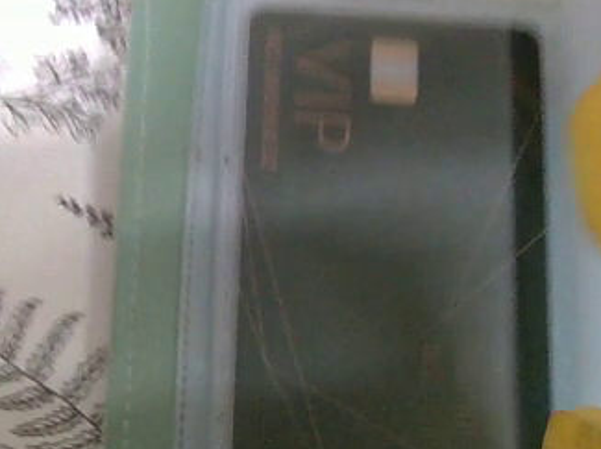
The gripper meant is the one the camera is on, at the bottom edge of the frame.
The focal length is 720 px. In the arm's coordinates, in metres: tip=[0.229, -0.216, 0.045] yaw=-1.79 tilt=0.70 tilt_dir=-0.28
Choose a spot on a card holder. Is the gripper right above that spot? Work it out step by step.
Card holder: at (156, 287)
Going straight down, the gripper lands at: (232, 421)
Offset right in the picture ≈ -0.013 m
Offset up in the picture ≈ 0.022 m
Picture right, in the arm's axes = (cos(yaw), sin(yaw)) = (cos(-1.79), sin(-1.79)) = (-0.217, -0.976)
Picture up, in the arm's axes = (-sin(yaw), cos(yaw)) = (0.976, -0.217)
Move = offset right × picture right + offset up × picture up = -0.013 × (-0.217, -0.976) + 0.022 × (0.976, -0.217) = (0.024, 0.008) m
Goal = tip + move = (0.229, -0.216) + (0.024, 0.008) = (0.253, -0.208) m
Distance to move = √(0.024² + 0.008²) = 0.025 m
Lined up (within 0.02 m)? 0.025 ≥ 0.02, so no
